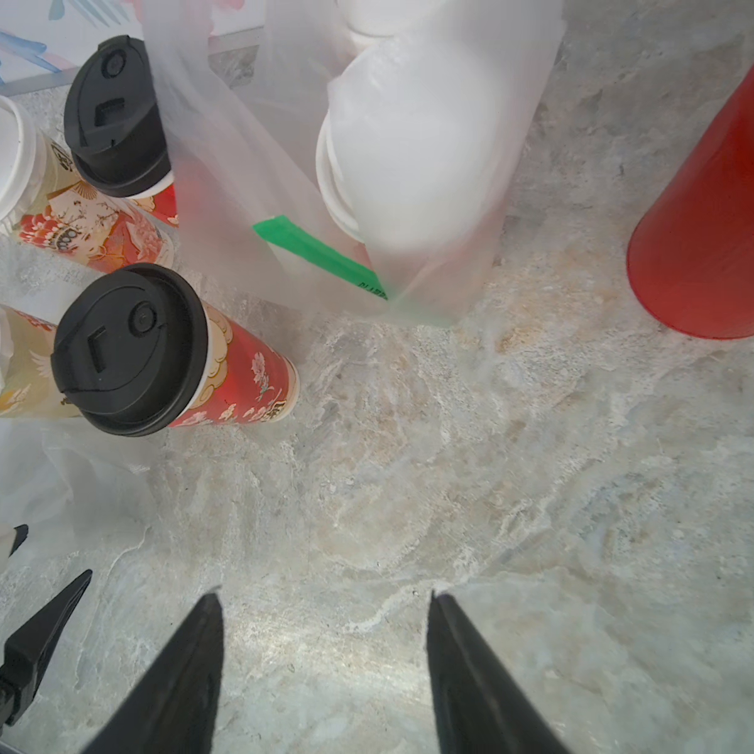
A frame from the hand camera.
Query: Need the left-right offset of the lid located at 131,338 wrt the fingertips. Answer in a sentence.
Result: I need to move sideways to line up with the lid located at 131,338, and the move is 10.5 cm left.
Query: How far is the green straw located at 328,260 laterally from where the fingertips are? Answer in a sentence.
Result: The lateral offset of the green straw located at 328,260 from the gripper fingertips is 0.4 cm left.
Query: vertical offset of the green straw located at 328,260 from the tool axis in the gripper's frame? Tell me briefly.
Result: Move 5.1 cm up.
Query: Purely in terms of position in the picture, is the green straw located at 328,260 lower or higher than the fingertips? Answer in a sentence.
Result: In the picture, the green straw located at 328,260 appears higher than the fingertips.
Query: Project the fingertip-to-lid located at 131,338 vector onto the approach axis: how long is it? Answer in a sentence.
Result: Projected onto the approach axis, the distance from the fingertips to the lid located at 131,338 comes to 13.9 cm.
